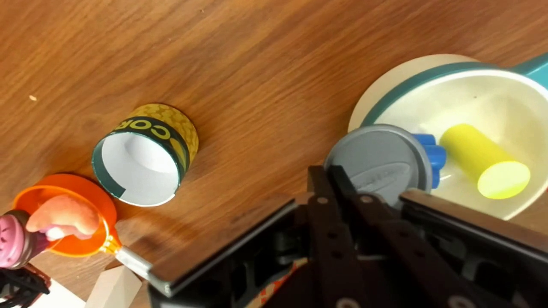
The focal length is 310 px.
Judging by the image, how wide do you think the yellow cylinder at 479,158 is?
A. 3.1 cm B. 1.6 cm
A. 3.1 cm
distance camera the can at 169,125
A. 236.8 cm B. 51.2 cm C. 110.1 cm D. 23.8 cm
D. 23.8 cm
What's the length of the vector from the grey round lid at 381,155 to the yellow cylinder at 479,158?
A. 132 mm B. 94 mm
B. 94 mm
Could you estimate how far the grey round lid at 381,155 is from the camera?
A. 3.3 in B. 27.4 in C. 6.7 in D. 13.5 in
C. 6.7 in
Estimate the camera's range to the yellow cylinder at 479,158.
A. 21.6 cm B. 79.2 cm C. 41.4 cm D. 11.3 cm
A. 21.6 cm
